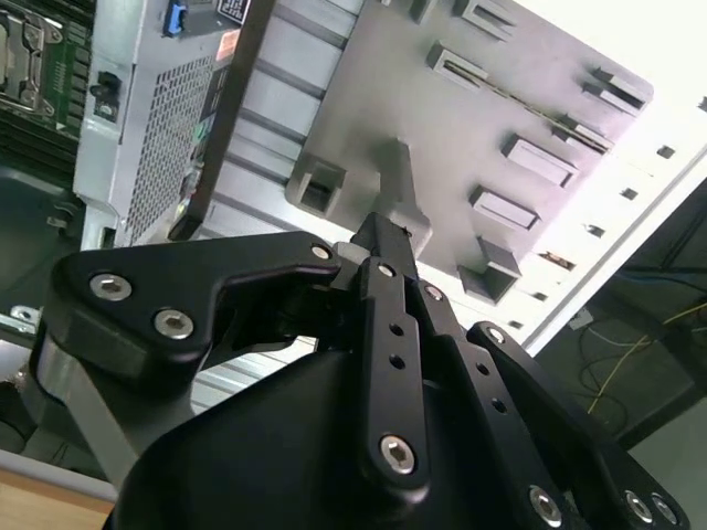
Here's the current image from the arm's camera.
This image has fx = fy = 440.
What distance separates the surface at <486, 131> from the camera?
Around 336 mm.
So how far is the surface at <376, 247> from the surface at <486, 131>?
It's about 236 mm.
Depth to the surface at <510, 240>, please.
The depth is 384 mm.
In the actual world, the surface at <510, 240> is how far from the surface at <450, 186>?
They're about 77 mm apart.
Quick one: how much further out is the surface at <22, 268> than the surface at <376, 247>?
Just about 139 mm.
